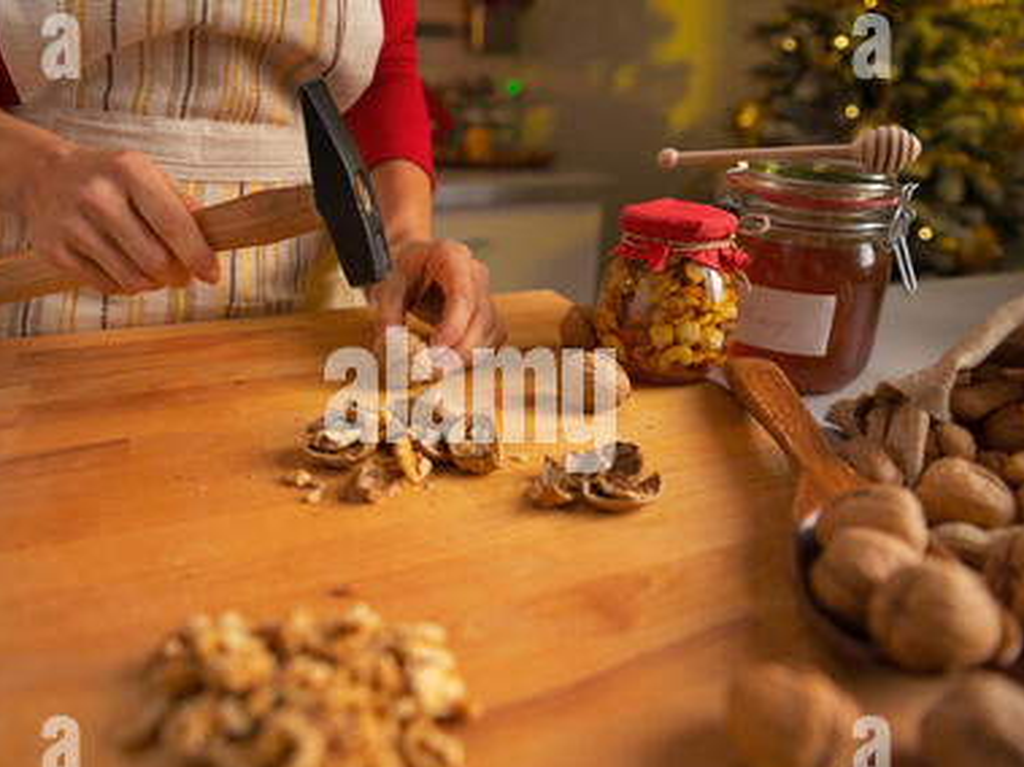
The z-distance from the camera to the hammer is six hundred thirty millimetres.
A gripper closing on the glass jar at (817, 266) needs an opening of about ninety-nine millimetres.
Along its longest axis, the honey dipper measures one hundred forty-five millimetres.
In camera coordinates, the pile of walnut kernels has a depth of three hundred eighty-six millimetres.
